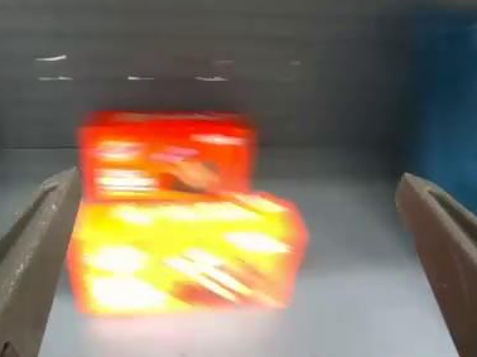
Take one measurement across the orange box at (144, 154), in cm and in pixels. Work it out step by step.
Actual size ≈ 22.2 cm
Opposite edges: (80, 156), (253, 153)
Apparent size = √((253 - 80)² + (156 - 153)²) = 173 px
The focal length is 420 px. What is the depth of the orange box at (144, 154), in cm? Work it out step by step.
Distance from the camera = focal length × actual size / apparent size = 420 × 22.2 / 173 = 53.9 cm
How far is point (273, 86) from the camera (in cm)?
52.9
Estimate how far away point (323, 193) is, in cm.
57.7
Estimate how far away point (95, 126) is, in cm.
48.6
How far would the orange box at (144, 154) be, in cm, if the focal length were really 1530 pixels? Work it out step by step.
Distance from the camera = focal length × actual size / apparent size = 1530 × 22.2 / 173 = 196.3 cm
